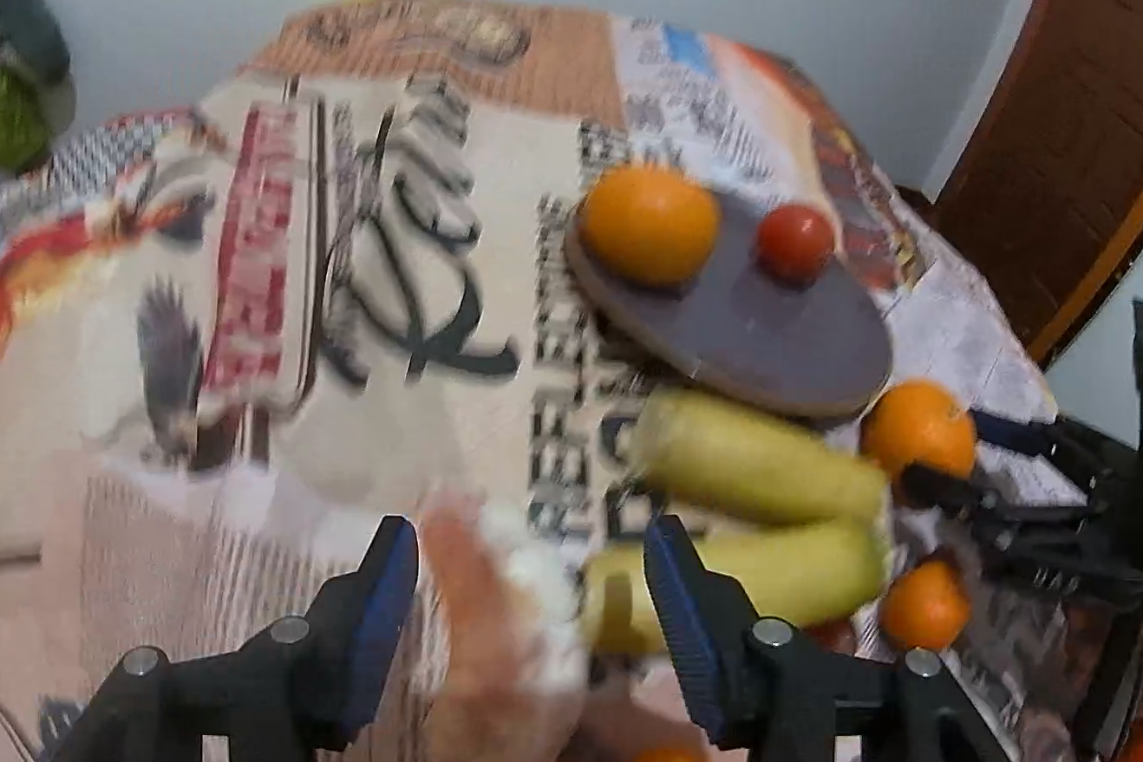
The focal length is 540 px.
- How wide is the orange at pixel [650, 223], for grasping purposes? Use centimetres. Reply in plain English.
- From the image, the width of the orange at pixel [650, 223] is estimated at 6.5 centimetres.
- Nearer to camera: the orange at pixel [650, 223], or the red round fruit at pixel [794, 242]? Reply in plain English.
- Looking at the orange at pixel [650, 223] and the red round fruit at pixel [794, 242], the camera sits closer to the orange.
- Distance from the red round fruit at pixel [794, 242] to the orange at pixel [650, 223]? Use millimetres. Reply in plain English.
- The orange at pixel [650, 223] and the red round fruit at pixel [794, 242] sit about 105 millimetres from each other.
